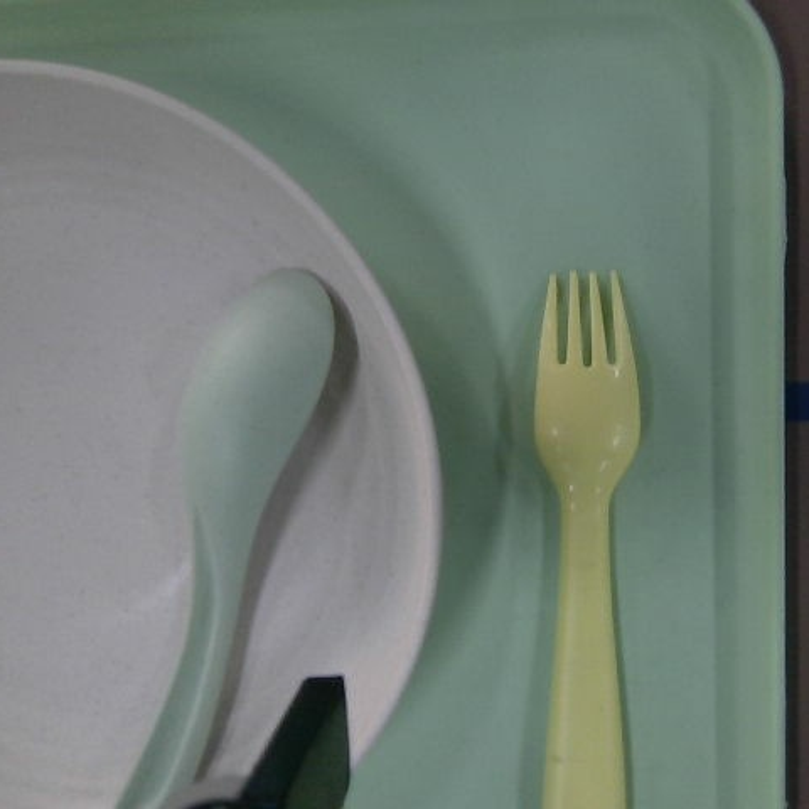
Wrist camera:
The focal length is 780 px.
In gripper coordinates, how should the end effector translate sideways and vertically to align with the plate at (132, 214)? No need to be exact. The in-plane displacement from the gripper axis to the plate at (132, 214) amounts to 11 cm left and 10 cm up.
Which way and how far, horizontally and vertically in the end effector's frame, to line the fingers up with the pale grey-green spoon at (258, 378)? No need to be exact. In the tool frame, pointing the fingers straight at the pale grey-green spoon at (258, 378) calls for a shift of 8 cm left and 6 cm up.
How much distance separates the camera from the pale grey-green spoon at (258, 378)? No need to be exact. The scene depth at the pale grey-green spoon at (258, 378) is 19 cm.
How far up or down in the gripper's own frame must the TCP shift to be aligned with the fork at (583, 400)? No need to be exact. The gripper's vertical error to the fork at (583, 400), expressed in its own frame, is 6 cm up.
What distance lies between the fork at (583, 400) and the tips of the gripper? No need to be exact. Right now, the fork at (583, 400) is 7 cm from the gripper tips.
